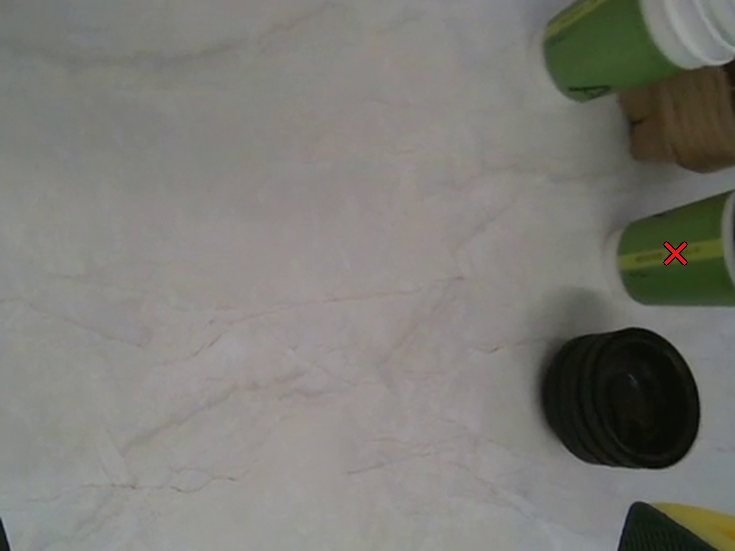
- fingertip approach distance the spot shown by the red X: 12.6 in
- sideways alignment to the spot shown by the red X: 9.7 in right
